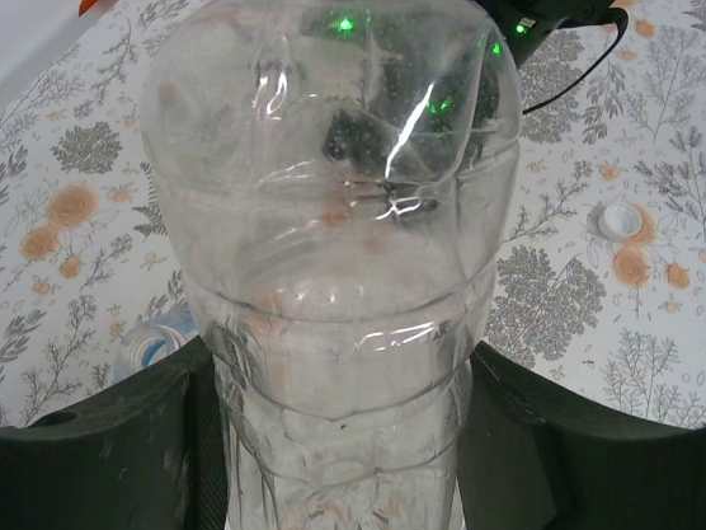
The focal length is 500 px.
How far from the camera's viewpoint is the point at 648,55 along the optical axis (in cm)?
50.7

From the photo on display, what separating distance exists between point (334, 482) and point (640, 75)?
0.555 metres

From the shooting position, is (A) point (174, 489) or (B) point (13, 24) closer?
(A) point (174, 489)

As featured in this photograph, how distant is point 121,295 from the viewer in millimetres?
395

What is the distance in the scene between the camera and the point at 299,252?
0.249ft

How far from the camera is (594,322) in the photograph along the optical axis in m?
0.400

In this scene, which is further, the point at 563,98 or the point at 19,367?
the point at 563,98

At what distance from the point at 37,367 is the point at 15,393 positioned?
0.023 m

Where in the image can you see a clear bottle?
(330,212)

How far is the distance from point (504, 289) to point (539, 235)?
60 millimetres

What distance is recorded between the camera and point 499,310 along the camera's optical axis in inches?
15.79

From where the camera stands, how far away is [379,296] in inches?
2.87

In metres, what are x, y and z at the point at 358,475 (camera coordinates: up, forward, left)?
(-0.033, 0.077, -0.001)

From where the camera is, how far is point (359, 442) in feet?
0.245

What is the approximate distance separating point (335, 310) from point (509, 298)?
0.359 metres

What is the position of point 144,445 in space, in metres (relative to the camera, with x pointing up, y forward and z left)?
(-0.026, 0.071, 0.030)

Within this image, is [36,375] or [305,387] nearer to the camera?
[305,387]

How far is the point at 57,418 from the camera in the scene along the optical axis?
0.245 feet
